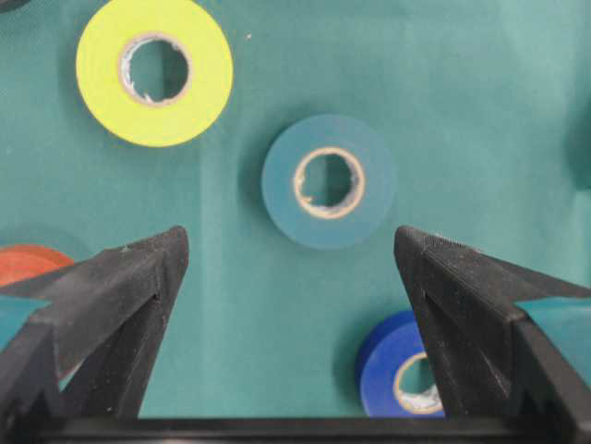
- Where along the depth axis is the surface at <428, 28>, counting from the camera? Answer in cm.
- approximately 32.2 cm
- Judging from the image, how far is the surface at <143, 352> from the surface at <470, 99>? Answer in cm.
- approximately 25.7 cm
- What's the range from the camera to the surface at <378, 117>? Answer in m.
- approximately 0.326 m
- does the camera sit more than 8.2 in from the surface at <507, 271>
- no
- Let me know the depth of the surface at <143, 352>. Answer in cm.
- approximately 13.4 cm
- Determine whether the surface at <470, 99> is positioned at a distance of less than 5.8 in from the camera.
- no
